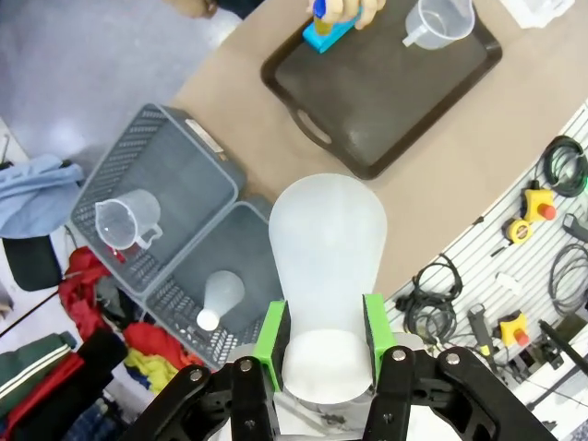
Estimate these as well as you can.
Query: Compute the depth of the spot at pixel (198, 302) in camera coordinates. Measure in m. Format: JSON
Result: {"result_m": 0.714}
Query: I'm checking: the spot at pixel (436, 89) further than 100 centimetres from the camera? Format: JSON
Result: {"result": false}
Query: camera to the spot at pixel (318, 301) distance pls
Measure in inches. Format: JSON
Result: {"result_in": 5.6}
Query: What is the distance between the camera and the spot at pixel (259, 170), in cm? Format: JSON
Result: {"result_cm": 63.0}
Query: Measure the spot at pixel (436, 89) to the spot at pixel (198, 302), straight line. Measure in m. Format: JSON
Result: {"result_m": 0.657}
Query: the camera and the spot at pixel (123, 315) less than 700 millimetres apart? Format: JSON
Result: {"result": false}
